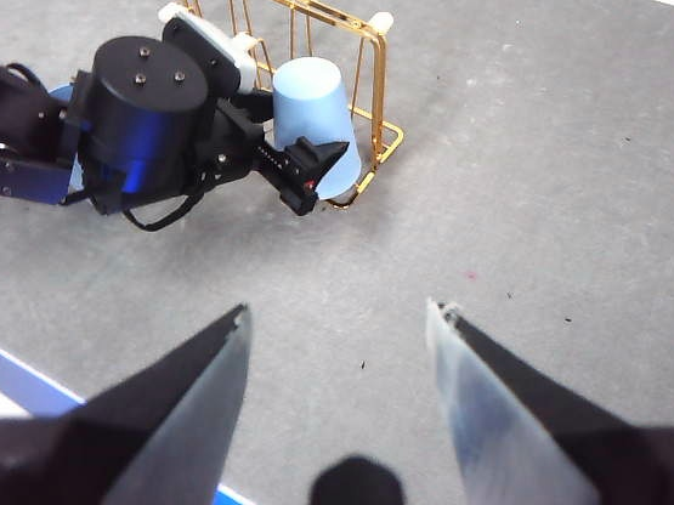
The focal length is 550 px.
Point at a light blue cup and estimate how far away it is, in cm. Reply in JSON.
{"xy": [309, 91], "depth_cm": 42.5}
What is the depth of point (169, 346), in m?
0.463
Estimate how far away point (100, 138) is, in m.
0.321
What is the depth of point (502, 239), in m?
0.529
